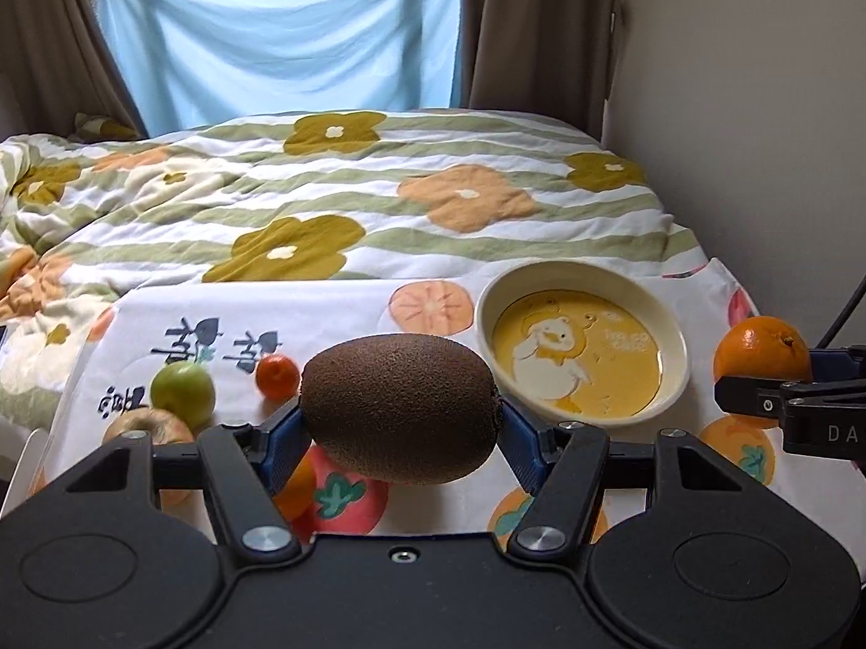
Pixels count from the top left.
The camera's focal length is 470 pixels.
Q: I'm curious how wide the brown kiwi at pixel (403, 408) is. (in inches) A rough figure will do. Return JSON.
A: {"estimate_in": 2}
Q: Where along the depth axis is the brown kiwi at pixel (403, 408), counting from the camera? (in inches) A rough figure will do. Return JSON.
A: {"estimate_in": 5}
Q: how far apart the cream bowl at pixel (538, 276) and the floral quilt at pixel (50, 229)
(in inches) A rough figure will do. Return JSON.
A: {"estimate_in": 42}
